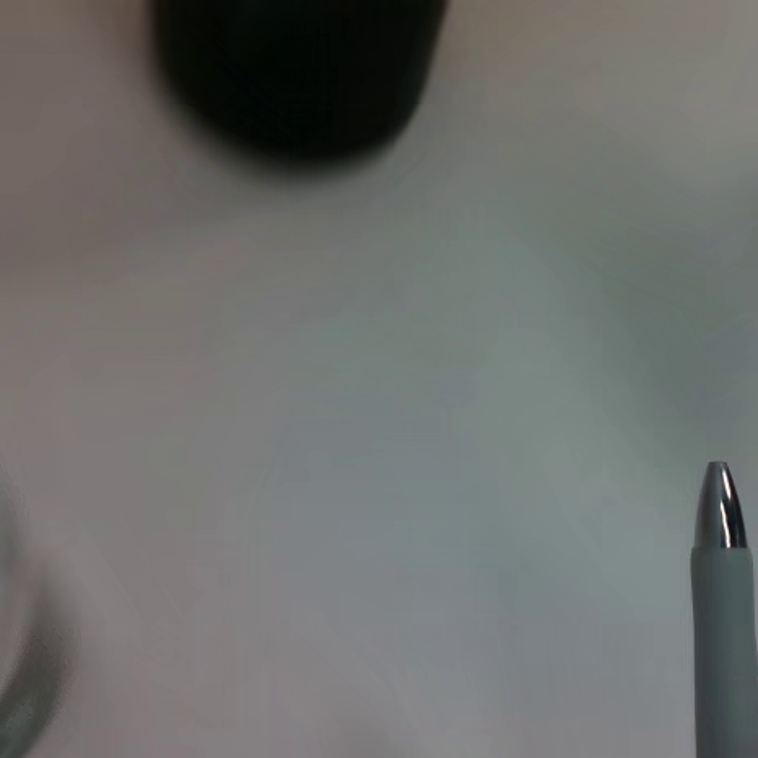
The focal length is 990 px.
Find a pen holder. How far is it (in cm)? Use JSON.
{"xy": [295, 74], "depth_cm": 24.4}
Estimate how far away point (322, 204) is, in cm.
28.4
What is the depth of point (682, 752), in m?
0.258
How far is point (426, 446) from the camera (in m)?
0.268
